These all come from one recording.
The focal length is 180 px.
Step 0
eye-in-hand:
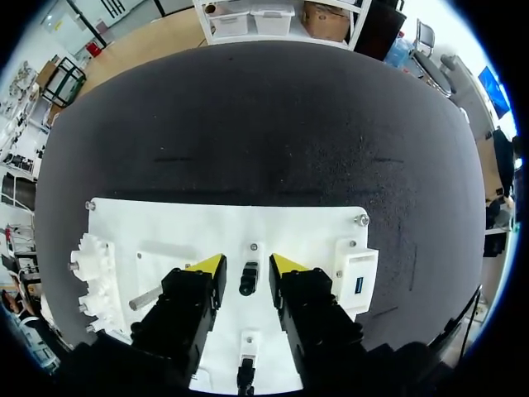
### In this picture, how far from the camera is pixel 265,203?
139 mm

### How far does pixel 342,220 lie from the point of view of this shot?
123 mm

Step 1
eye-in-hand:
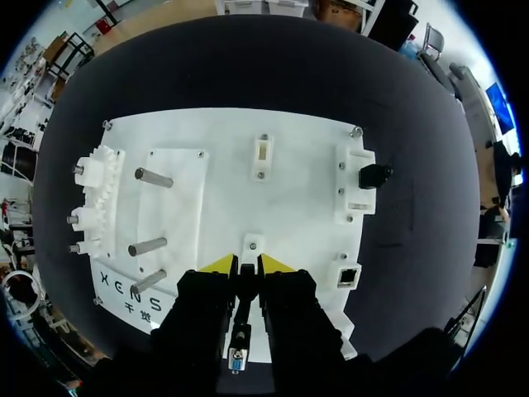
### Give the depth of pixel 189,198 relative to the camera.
132 mm

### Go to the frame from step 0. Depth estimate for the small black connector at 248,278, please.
85 mm

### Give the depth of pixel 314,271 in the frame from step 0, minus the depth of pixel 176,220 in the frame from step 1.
-49 mm

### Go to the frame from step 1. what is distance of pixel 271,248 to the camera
133 mm

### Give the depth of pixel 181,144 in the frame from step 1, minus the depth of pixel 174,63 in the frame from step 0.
-33 mm

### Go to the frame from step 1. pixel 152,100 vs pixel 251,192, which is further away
pixel 152,100

